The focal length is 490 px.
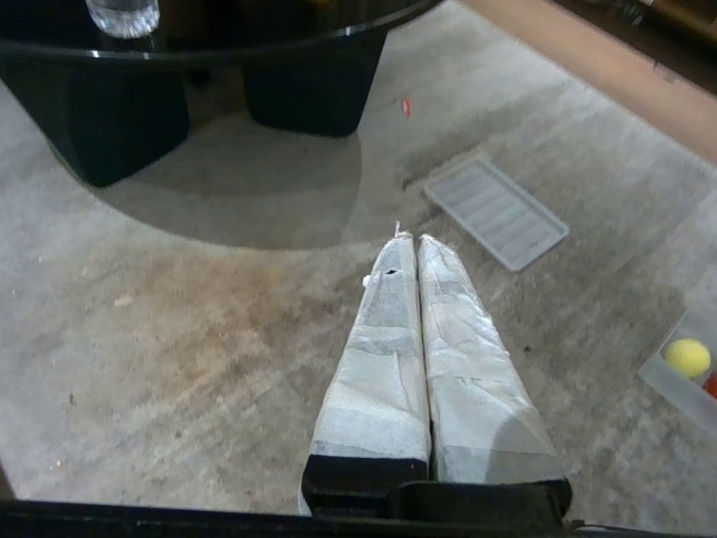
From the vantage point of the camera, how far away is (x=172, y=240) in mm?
880

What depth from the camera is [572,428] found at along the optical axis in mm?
745

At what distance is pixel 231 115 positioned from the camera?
3.578 ft

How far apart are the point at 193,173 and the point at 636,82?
49.25 inches

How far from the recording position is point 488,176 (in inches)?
41.64

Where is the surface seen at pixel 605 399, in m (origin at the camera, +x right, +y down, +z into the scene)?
(0.407, 0.215, 0.779)

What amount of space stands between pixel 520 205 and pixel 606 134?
397 mm

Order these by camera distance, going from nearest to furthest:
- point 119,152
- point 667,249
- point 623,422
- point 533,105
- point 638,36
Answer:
point 623,422, point 119,152, point 667,249, point 533,105, point 638,36

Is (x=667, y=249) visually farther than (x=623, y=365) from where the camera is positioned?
Yes

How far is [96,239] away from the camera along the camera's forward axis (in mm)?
866

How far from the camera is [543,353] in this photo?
2.683ft

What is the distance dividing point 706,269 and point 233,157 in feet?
3.299

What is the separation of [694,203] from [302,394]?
987 millimetres

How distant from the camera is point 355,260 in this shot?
2.929 ft

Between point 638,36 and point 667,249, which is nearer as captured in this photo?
point 667,249

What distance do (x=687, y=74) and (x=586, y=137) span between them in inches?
21.90

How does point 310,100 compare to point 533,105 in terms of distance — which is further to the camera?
point 533,105

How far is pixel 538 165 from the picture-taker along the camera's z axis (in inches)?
43.49

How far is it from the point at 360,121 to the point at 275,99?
0.692ft

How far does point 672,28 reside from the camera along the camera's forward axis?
61.98 inches

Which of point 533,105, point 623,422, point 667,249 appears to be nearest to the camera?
point 623,422

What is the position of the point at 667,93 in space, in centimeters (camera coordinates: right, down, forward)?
(88.3, -50.1, 135.9)

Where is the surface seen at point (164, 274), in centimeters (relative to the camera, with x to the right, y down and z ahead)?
(-33.4, 1.1, 83.7)
